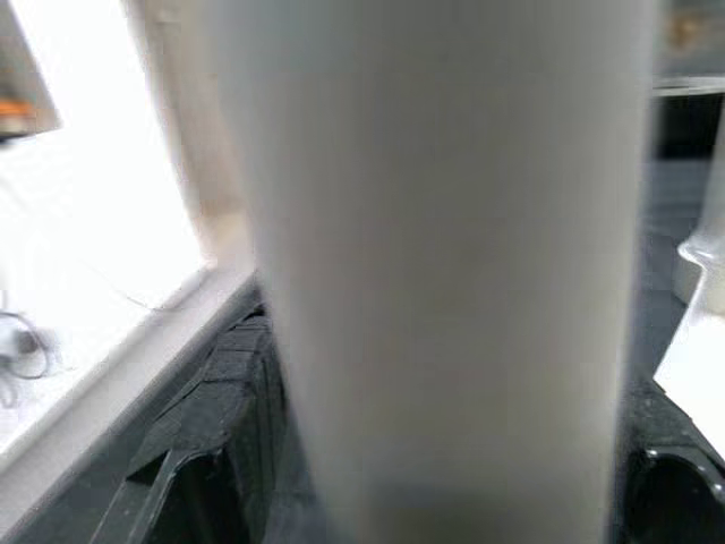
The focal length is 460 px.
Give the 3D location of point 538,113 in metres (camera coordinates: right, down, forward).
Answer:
(0.016, -0.014, 0.041)

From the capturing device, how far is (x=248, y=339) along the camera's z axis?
7.7 centimetres

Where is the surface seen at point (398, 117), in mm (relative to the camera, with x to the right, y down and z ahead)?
(3, -14, 43)

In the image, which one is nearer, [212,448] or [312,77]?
[312,77]

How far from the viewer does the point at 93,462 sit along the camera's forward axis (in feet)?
0.852

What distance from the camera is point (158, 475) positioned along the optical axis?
0.191 ft

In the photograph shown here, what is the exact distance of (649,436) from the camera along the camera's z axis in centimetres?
6.4

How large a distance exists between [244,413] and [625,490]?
5.5 centimetres

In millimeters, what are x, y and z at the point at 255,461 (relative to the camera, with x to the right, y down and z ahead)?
(-16, 28, 66)

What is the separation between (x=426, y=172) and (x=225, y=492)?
0.050 meters

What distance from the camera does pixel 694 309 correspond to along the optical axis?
289 mm

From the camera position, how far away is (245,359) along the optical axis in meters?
0.073

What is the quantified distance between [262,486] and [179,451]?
0.048 ft

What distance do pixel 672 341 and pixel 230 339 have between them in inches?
11.49

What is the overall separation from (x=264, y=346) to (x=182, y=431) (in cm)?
1.8

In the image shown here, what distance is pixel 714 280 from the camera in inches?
11.36

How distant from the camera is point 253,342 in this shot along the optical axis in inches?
2.99

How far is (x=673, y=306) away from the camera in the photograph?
0.316 metres
